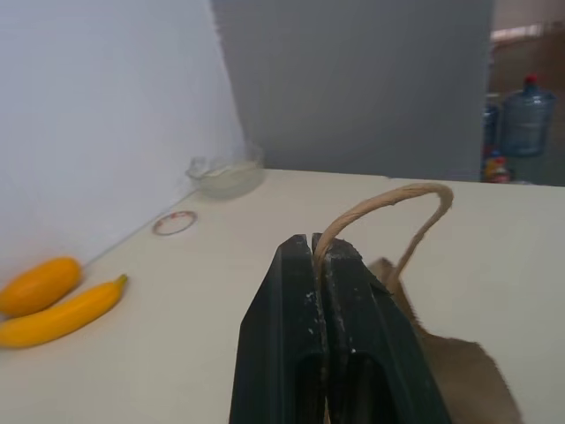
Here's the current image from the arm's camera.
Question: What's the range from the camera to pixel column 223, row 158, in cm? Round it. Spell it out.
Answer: eighty-two centimetres

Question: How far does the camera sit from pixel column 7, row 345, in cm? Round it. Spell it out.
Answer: forty-three centimetres

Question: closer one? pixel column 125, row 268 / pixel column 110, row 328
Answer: pixel column 110, row 328

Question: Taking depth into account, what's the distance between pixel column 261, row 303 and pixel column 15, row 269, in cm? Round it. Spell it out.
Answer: fifty-eight centimetres

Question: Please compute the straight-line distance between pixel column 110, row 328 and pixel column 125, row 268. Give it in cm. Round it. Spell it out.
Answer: thirteen centimetres

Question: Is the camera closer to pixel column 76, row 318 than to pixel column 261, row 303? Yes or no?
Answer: no

